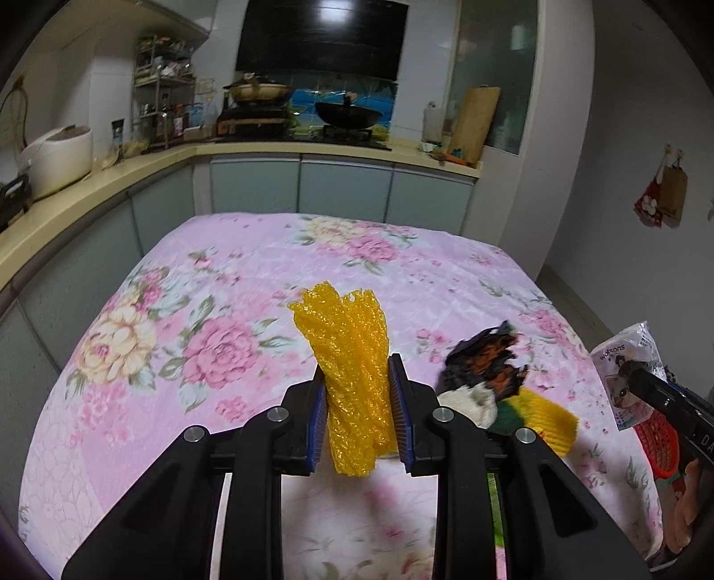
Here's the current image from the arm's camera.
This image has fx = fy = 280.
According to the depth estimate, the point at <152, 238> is 64.9 centimetres from the camera.
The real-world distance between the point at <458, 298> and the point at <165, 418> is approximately 34.9 centimetres.
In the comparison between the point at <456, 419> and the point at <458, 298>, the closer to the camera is the point at <456, 419>.
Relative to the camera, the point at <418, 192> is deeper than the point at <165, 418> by 90.2 centimetres.
